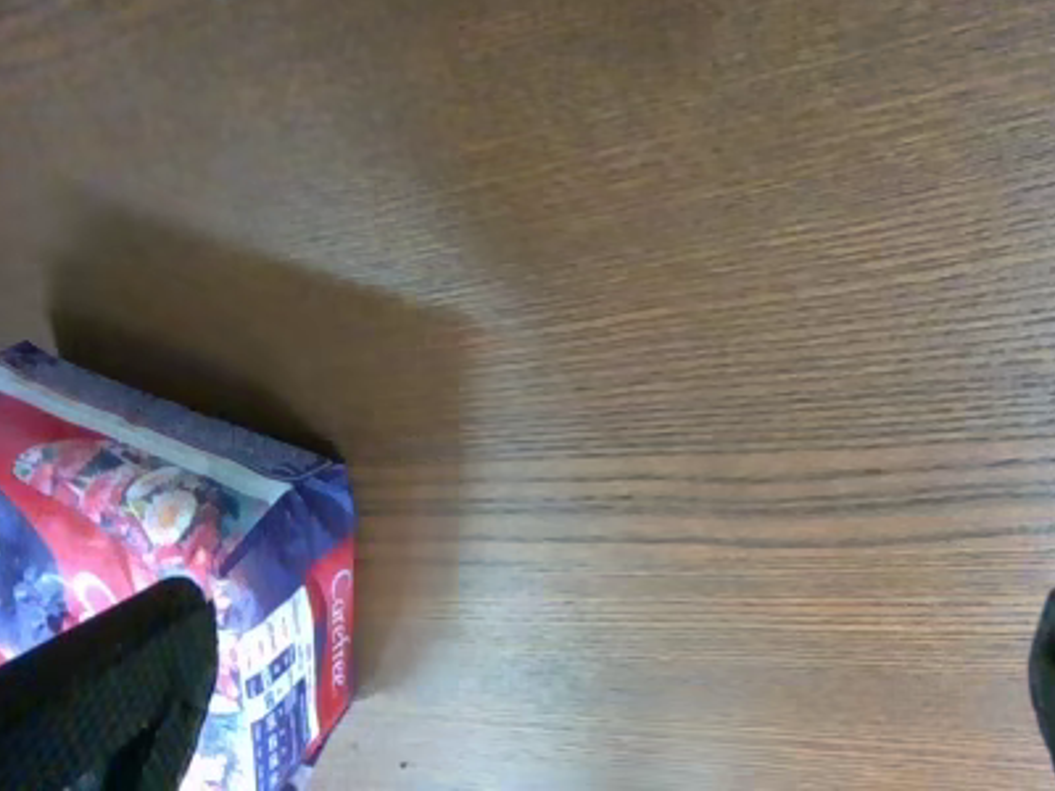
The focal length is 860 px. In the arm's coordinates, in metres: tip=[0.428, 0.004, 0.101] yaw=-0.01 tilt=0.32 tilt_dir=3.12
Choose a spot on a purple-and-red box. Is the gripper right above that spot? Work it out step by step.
Purple-and-red box: at (90, 491)
Going straight down, the gripper lands at: (778, 280)
Gap right in the picture ≈ -0.165 m
Gap up in the picture ≈ -0.063 m
Picture right, in the arm's axes = (cos(yaw), sin(yaw)) = (cos(-0.01), sin(-0.01)) = (1.000, -0.010)
Picture up, in the arm's axes = (-sin(yaw), cos(yaw)) = (0.010, 1.000)
Move = gap right × picture right + gap up × picture up = -0.165 × (1.000, -0.010) + (-0.063) × (0.010, 1.000) = (-0.166, -0.061) m
Goal = tip + move = (0.428, 0.004) + (-0.166, -0.061) = (0.262, -0.057) m
Distance to move = √((-0.166)² + (-0.061)²) = 0.177 m
Lined up (within 0.02 m)? 0.177 ≥ 0.02, so no
